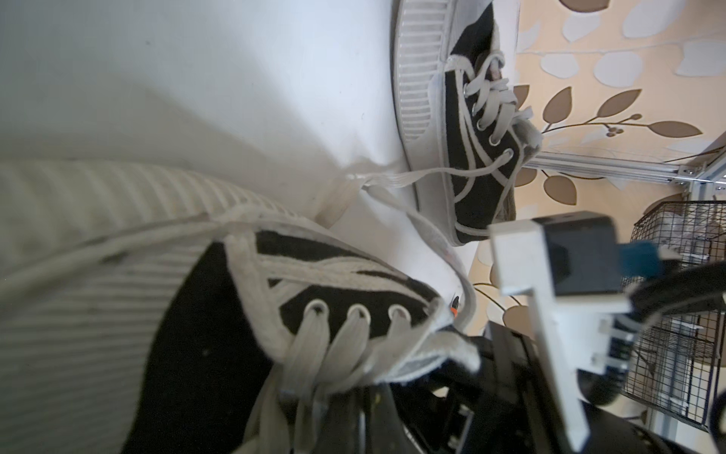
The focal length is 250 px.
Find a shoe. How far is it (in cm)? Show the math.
Location: (462, 122)
Opposite edges: (399, 130), (515, 101)
Span in pixels = sqrt((515 - 399)^2 + (130 - 101)^2) = 120 px
Actual span: about 8.9 cm
Distance from the camera = focal length * actual span / span in pixels = 250 * 8.9 / 120 = 18.5 cm
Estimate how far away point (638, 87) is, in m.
0.487
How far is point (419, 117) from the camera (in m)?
0.168
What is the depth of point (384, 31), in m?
0.147
